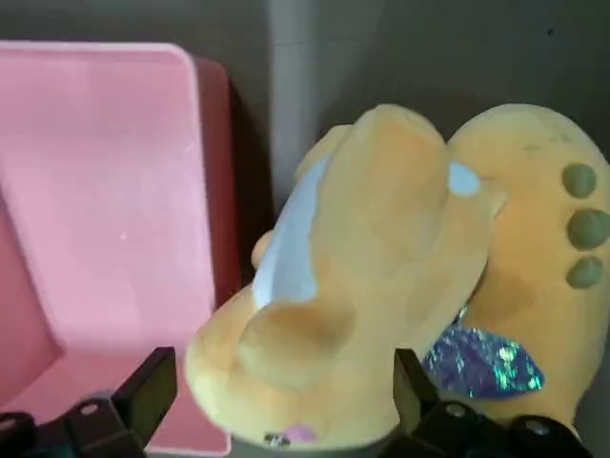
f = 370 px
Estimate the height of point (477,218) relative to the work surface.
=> 129 mm
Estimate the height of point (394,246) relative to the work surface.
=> 167 mm
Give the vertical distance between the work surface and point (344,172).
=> 159 mm
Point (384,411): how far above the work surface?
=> 155 mm
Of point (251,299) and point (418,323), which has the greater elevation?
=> point (418,323)
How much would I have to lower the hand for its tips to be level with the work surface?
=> 183 mm
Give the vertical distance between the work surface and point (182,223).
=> 0 mm
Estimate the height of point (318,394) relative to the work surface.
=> 163 mm
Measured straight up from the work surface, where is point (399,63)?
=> 0 mm
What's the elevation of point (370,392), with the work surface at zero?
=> 160 mm
